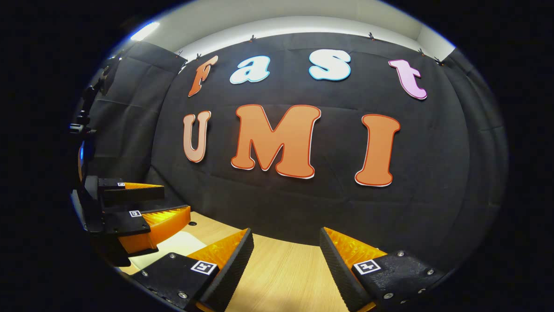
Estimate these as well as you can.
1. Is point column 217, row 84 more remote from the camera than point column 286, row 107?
Yes.
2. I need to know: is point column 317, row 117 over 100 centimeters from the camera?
No.
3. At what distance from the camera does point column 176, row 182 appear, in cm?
91.1
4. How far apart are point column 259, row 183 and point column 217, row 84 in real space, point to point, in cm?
68.9
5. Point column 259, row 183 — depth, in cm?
66.1
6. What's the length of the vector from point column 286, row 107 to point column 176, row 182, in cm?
94.3
